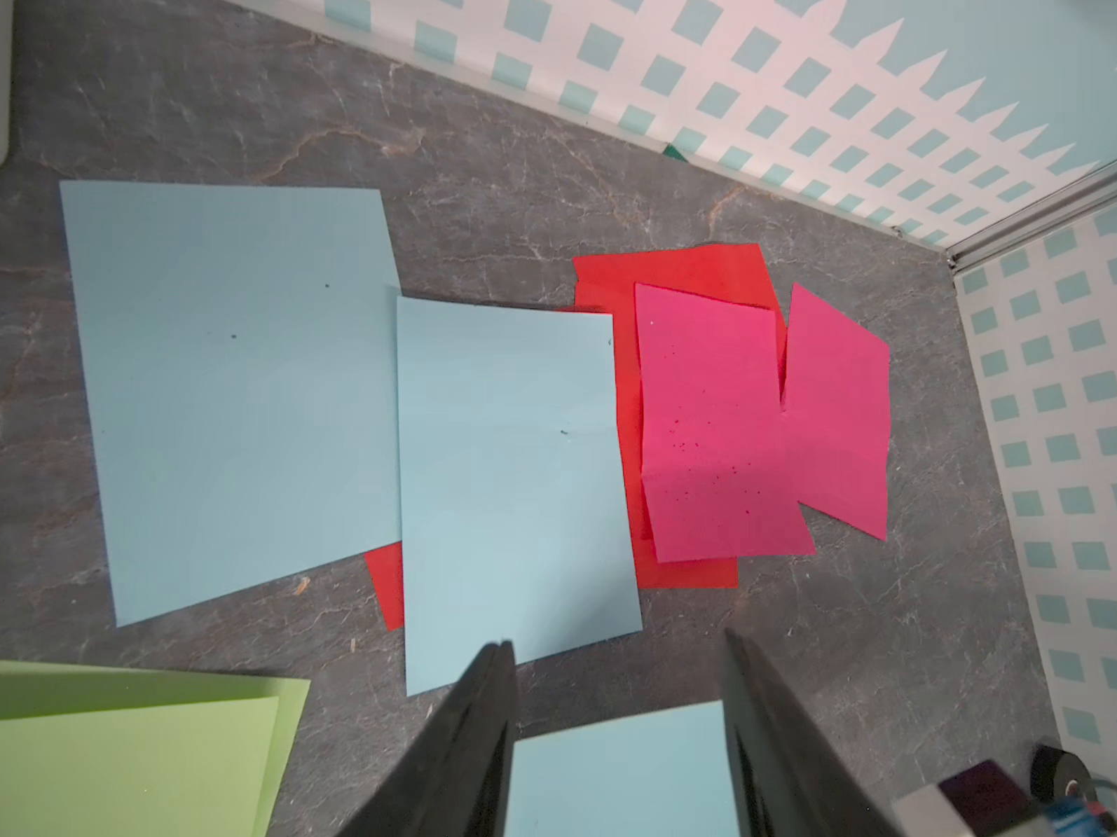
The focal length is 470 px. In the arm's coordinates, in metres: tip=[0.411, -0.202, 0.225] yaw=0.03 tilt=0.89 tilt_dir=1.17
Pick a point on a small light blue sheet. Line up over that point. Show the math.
Small light blue sheet: at (626, 777)
Where the gripper would land: (450, 610)
Offset right in the picture ≈ 0.115 m
Offset up in the picture ≈ -0.095 m
Picture right, in the arm's axes = (cos(yaw), sin(yaw)) = (cos(0.03), sin(0.03)) = (1.000, 0.030)
Picture up, in the arm's axes = (-sin(yaw), cos(yaw)) = (-0.030, 1.000)
Move = offset right * picture right + offset up * picture up = 0.115 * (1.000, 0.030) + (-0.095) * (-0.030, 1.000) = (0.118, -0.092) m
New position = tip + move = (0.411, -0.202) + (0.118, -0.092) = (0.529, -0.294) m
Length of the move = sqrt(0.118^2 + (-0.092)^2) = 0.150 m
Lined up already (within 0.02 m)? 0.150 >= 0.02, so no
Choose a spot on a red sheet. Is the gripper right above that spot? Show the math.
Red sheet: at (724, 272)
Where the gripper would land: (450, 610)
Offset right in the picture ≈ 0.215 m
Offset up in the picture ≈ 0.265 m
Picture right, in the arm's axes = (cos(yaw), sin(yaw)) = (cos(0.03), sin(0.03)) = (1.000, 0.030)
Picture up, in the arm's axes = (-sin(yaw), cos(yaw)) = (-0.030, 1.000)
Move = offset right * picture right + offset up * picture up = 0.215 * (1.000, 0.030) + 0.265 * (-0.030, 1.000) = (0.207, 0.271) m
New position = tip + move = (0.411, -0.202) + (0.207, 0.271) = (0.618, 0.069) m
Length of the move = sqrt(0.207^2 + 0.271^2) = 0.341 m
Lined up (within 0.02 m)? 0.341 >= 0.02, so no
